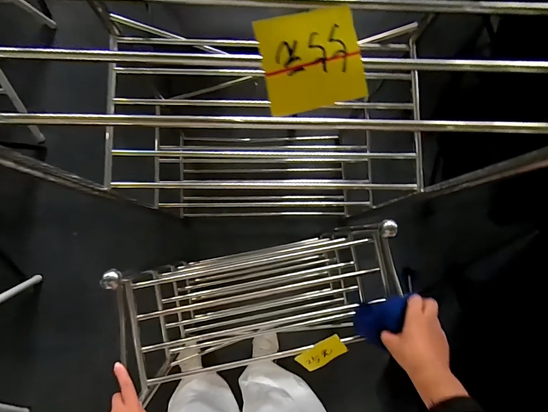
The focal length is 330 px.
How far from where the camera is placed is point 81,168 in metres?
1.19

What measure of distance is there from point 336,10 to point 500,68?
0.23m

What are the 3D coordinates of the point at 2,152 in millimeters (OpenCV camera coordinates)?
(-285, -56, 340)

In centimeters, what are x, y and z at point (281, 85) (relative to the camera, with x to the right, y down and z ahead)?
(0.7, -11.1, 30.8)

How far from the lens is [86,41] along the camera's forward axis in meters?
1.26

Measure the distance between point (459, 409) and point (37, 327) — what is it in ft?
4.26

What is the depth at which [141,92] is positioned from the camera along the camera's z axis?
834mm

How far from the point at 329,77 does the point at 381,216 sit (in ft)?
2.77

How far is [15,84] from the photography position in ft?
4.02

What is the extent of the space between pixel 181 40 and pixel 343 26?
0.47 metres

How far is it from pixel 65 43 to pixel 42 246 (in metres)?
0.76

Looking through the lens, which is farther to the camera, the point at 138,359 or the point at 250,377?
the point at 250,377

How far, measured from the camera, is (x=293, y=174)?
1198 mm

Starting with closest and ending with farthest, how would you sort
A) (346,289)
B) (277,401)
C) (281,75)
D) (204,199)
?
(281,75) → (277,401) → (346,289) → (204,199)

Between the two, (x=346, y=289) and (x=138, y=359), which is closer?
(x=138, y=359)

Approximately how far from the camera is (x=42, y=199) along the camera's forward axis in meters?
1.12

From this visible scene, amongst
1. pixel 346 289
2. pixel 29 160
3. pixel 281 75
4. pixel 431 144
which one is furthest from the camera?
pixel 431 144

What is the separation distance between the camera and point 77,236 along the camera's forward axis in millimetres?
1108

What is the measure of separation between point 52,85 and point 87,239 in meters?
0.60

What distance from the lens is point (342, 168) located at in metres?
1.18

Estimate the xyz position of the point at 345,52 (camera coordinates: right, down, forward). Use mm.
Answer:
(66, -140, 307)

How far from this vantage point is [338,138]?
3.987 ft
